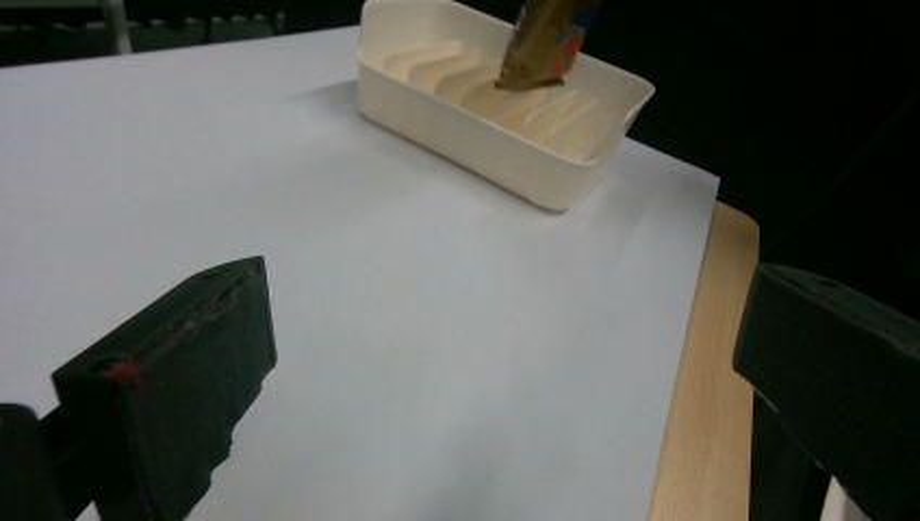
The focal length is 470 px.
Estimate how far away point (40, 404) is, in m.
0.170
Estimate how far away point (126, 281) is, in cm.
22.1
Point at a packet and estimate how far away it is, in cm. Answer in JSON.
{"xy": [528, 57], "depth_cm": 34.1}
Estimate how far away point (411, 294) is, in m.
0.265
